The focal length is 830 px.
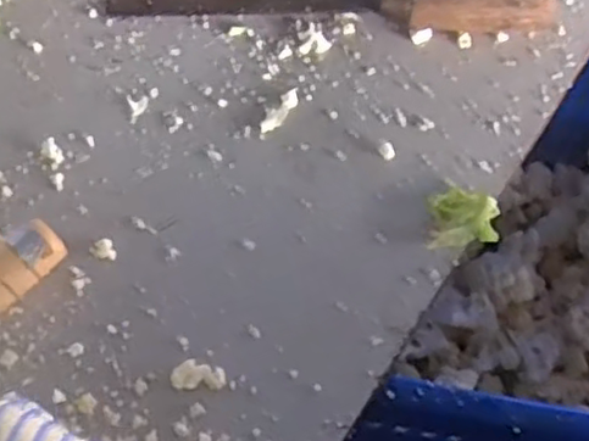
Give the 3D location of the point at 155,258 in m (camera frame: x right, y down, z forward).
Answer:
(-0.071, 0.020, 0.424)

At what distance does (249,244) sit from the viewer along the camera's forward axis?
1.427 feet

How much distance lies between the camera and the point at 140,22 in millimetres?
497

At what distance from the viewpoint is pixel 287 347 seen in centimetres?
41.1

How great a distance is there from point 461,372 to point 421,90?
10.32 inches

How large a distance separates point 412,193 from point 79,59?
0.686 ft

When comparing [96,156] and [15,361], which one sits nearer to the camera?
[15,361]

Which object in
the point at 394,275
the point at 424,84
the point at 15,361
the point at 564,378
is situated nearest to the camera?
the point at 15,361

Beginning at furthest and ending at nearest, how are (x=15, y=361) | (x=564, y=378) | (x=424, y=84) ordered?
(x=564, y=378), (x=424, y=84), (x=15, y=361)

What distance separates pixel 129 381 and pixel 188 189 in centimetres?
10.8

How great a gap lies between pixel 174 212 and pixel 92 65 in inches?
4.42

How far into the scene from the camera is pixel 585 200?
731 millimetres

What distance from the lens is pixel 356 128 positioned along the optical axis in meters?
0.47

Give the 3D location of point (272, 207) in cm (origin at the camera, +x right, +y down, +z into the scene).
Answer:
(-1.2, -0.7, 44.7)

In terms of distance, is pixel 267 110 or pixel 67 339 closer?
pixel 67 339

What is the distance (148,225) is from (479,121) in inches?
7.75

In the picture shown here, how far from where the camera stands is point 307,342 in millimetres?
413

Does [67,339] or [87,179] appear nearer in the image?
[67,339]

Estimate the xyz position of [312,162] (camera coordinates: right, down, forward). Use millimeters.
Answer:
(10, -32, 464)

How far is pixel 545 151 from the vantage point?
78.2cm

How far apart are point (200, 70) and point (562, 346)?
38.3 cm

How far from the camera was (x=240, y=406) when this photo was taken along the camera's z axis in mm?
395

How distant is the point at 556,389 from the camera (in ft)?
2.19
